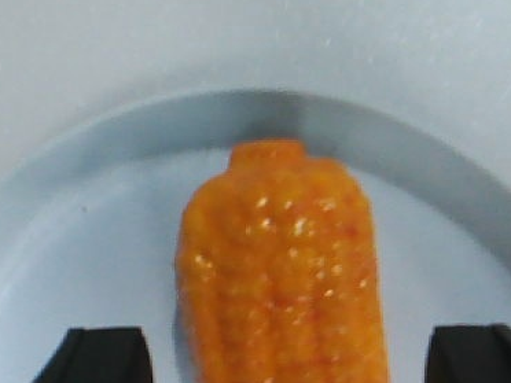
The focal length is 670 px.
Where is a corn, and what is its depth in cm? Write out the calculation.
Position in the image: (274, 260)
Endpoints: (196, 358), (382, 335)
Span in pixels = sqrt((382 - 196)^2 + (358 - 335)^2) = 187 px
Physical span: about 3.9 cm
Depth = focal length * physical span / span in pixels = 670 * 3.9 / 187 = 14.0 cm
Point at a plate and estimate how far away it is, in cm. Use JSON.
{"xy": [66, 247], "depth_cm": 17.6}
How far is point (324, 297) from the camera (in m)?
0.13
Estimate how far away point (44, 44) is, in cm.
18.3
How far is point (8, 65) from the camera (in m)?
0.18
